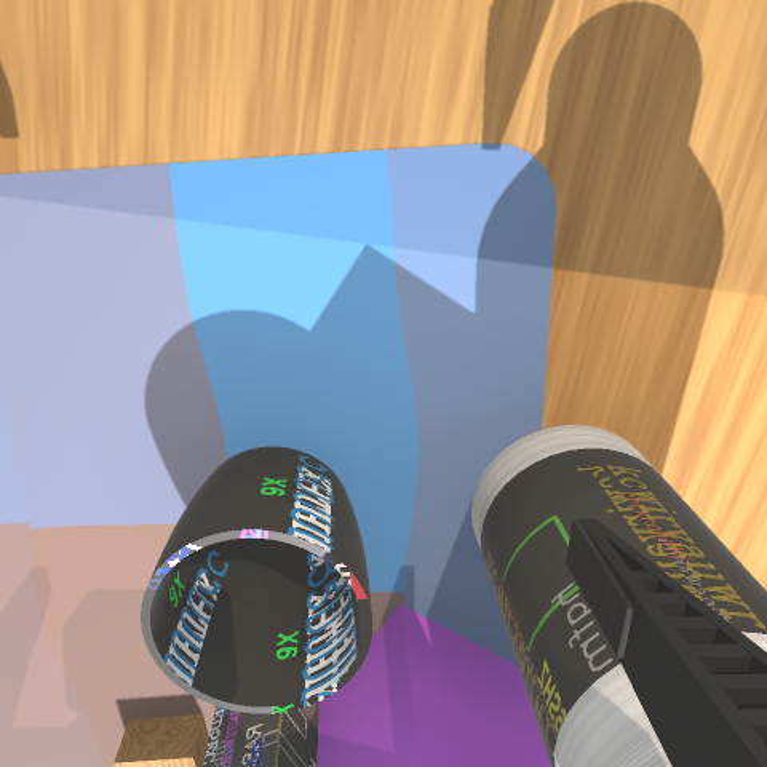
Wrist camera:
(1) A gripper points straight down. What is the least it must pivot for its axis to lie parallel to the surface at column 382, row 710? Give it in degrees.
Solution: Approximately 0°
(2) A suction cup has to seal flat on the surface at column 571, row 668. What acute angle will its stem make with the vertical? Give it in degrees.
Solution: Approximately 90°
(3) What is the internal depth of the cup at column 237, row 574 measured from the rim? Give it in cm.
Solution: Approximately 4.7 centimetres
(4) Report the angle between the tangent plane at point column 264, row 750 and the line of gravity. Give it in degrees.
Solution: Approximately 0°
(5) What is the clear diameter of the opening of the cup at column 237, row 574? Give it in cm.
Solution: Approximately 5.2 centimetres
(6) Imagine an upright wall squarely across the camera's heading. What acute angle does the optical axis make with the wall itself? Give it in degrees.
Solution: Approximately 22°
